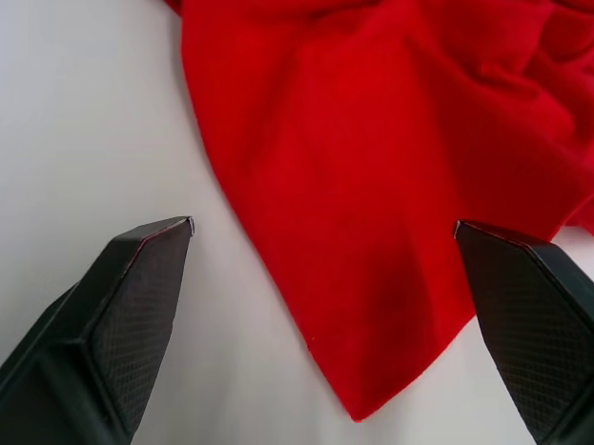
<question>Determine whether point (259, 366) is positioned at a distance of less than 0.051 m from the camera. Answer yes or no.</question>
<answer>No.</answer>
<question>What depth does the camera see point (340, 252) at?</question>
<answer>0.111 m.</answer>
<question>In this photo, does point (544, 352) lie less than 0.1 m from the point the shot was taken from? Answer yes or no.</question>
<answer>Yes.</answer>
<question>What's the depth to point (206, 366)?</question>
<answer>0.092 m.</answer>
